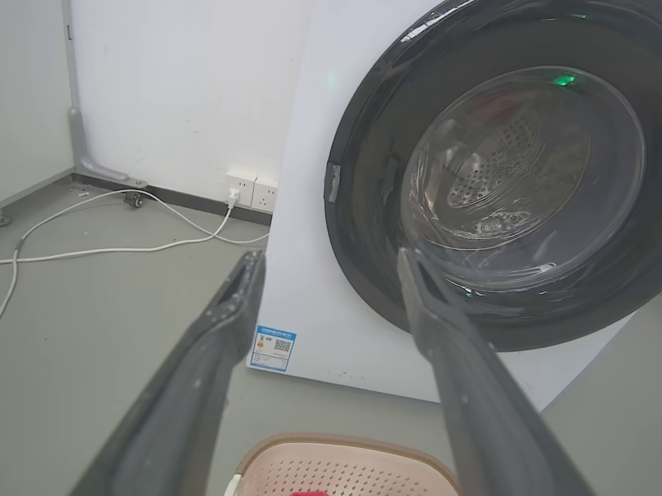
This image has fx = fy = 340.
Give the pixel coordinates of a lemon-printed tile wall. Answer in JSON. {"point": null}
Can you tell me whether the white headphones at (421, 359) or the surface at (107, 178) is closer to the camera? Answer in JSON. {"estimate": null}
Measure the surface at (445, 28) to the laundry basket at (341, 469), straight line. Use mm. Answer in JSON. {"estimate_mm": 564}
